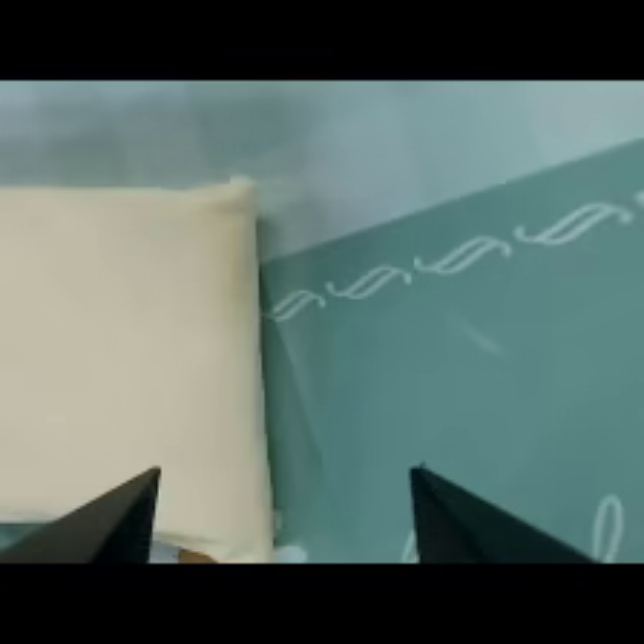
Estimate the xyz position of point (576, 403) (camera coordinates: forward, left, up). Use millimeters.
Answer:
(229, -103, -16)

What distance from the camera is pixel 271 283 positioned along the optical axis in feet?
0.914

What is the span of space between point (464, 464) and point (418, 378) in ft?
0.123

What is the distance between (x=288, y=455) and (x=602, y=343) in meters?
0.137

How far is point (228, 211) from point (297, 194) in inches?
1.20

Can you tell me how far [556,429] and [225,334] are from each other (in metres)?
0.137

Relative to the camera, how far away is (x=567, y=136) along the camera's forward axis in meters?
0.211

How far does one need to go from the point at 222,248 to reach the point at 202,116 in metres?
0.056

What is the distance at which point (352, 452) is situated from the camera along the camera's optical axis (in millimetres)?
278

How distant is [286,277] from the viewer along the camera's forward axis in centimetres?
27.5

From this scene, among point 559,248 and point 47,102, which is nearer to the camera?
point 559,248

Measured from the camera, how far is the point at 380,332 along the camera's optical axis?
0.259 m

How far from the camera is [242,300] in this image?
0.280 metres

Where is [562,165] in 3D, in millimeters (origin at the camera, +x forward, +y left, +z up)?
(213, -91, 62)

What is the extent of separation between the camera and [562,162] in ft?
0.699

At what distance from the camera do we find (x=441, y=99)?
228 mm

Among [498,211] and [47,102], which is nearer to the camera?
[498,211]

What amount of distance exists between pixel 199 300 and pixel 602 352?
15.8cm

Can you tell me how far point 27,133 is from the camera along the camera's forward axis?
0.322 meters

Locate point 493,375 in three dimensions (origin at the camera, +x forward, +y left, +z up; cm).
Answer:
(24.1, -7.8, -0.6)
